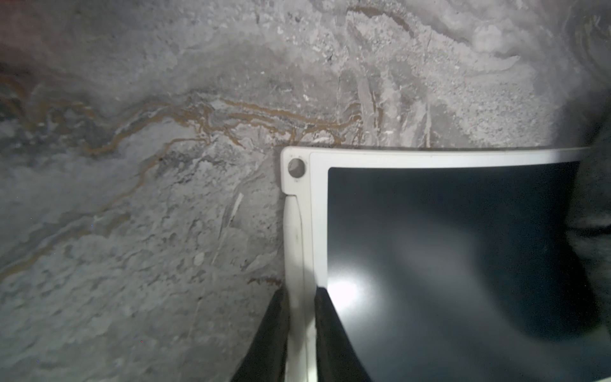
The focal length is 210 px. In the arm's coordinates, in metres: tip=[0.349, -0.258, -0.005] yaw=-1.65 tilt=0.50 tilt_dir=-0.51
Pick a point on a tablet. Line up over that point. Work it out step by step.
Tablet: pixel (427, 236)
Where the gripper would land: (302, 304)
Gap right in the picture ≈ 0.063 m
Gap up in the picture ≈ 0.026 m
Picture right, in the arm's axes = (cos(yaw), sin(yaw)) = (cos(-1.65), sin(-1.65)) = (-0.079, -0.997)
Picture up, in the arm's axes = (-sin(yaw), cos(yaw)) = (0.997, -0.079)
Move = gap right * picture right + gap up * picture up = 0.063 * (-0.079, -0.997) + 0.026 * (0.997, -0.079) = (0.021, -0.065) m
Target = tip + move = (0.349, -0.258) + (0.021, -0.065) = (0.370, -0.323) m
Length of the move = sqrt(0.021^2 + (-0.065)^2) = 0.068 m
Lined up to begin with (within 0.02 m)? 0.068 >= 0.02, so no
